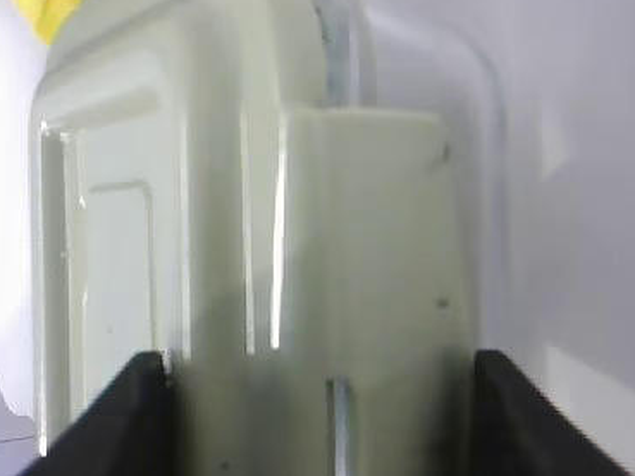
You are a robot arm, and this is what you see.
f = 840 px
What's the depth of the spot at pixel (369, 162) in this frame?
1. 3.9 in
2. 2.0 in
1
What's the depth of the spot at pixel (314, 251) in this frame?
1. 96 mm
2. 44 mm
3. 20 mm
1
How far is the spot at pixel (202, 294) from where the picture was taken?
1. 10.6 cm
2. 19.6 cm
1
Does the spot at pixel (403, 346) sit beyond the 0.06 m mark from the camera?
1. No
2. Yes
2
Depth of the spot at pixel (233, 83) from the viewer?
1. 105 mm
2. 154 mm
1
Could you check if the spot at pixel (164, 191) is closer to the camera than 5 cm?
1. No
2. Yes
1
